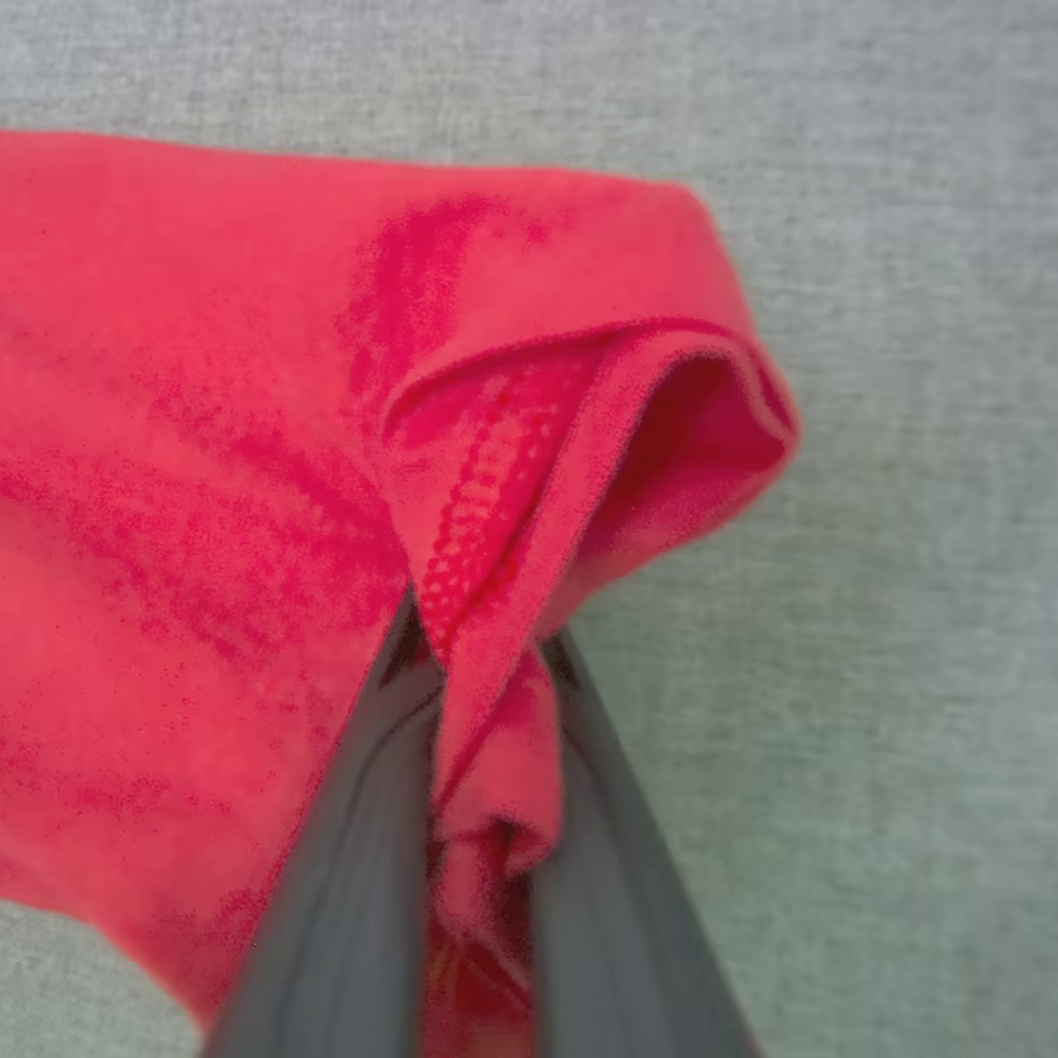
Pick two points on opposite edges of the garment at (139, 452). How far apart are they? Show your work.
True size ≈ 13.0 cm
Edge pixels: (101, 931), (164, 143)
Apparent size = sqrt((164 - 101)^2 + (931 - 143)^2) = 791 px
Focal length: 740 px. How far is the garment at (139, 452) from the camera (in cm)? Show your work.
Depth = focal length * true size / apparent size = 740 * 13.0 / 791 = 12.2 cm
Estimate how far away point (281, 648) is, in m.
0.12
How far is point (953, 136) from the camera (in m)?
0.10
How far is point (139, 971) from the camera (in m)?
0.12
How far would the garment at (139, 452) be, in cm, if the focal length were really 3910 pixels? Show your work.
Depth = focal length * true size / apparent size = 3910 * 13.0 / 791 = 64.3 cm
